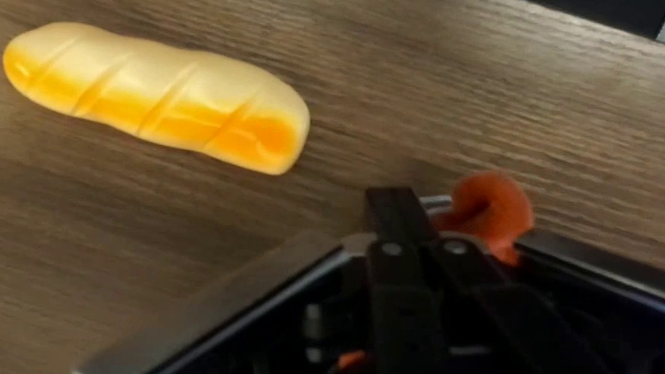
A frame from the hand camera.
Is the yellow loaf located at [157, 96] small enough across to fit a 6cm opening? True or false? True
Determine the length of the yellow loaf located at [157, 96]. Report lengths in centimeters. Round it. Roughly 10cm at its longest.
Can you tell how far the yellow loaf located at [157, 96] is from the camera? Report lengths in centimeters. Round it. Somewhere near 18cm.
